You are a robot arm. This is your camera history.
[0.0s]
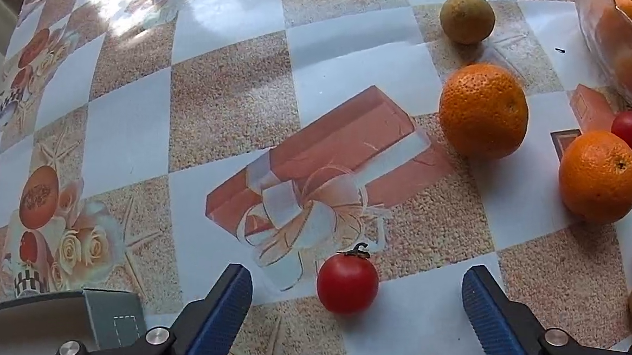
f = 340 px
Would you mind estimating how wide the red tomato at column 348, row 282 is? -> 0.022 m
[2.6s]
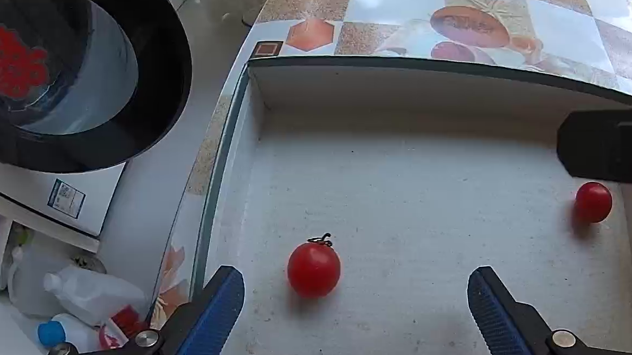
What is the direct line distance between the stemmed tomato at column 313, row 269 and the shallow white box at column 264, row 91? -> 0.090 m
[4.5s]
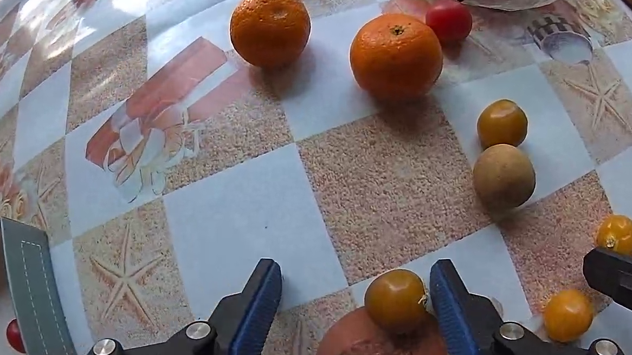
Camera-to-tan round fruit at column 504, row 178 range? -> 0.114 m
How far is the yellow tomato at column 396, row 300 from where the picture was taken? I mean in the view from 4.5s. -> 0.105 m
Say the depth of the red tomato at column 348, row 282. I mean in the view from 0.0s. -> 0.106 m
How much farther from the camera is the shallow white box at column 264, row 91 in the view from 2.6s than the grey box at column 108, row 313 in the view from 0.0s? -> 0.059 m
